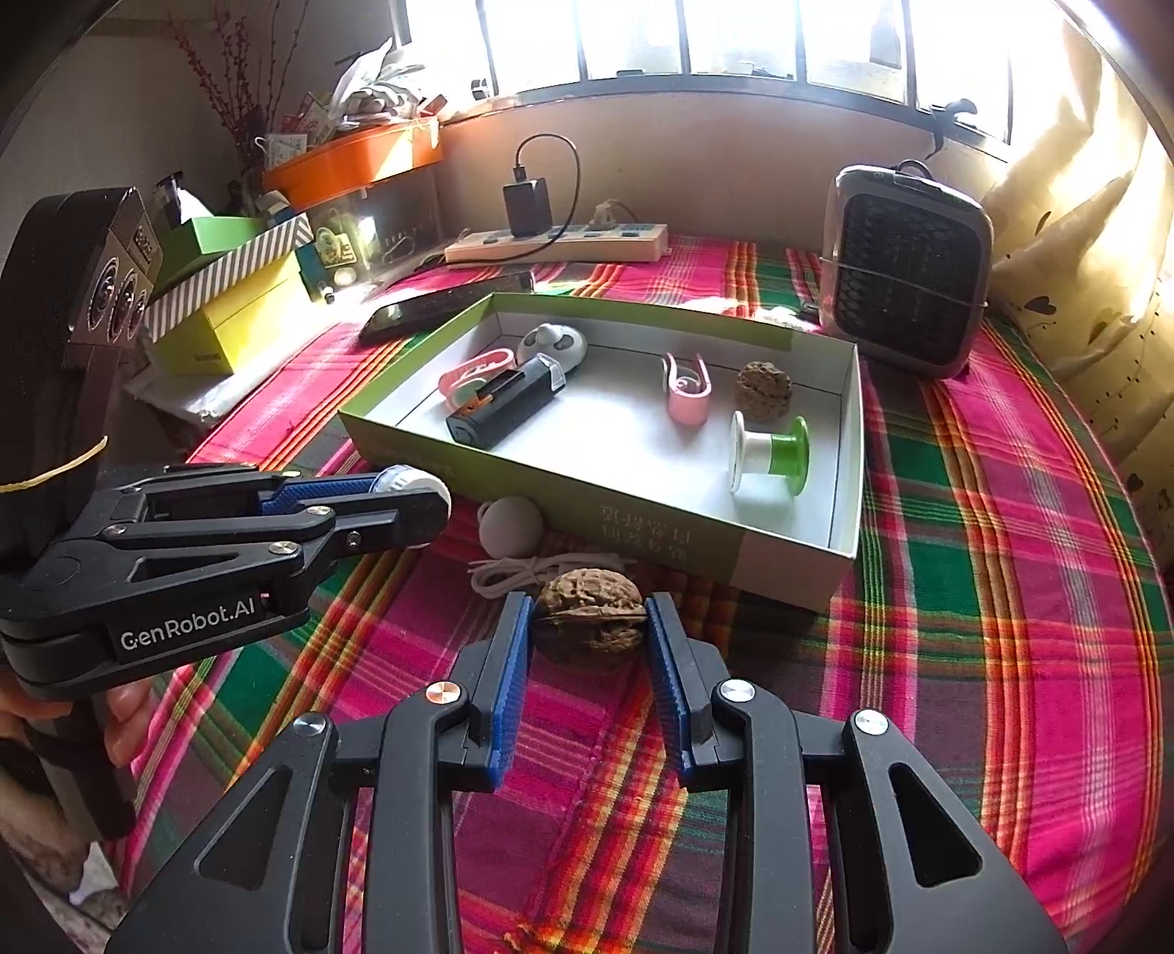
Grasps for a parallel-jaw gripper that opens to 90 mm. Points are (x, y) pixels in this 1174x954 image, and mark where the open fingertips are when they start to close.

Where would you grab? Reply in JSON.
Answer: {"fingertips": [[709, 465], [816, 476]]}

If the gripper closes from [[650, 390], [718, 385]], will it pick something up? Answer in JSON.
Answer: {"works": true}

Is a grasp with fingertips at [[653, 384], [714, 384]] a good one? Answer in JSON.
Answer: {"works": true}

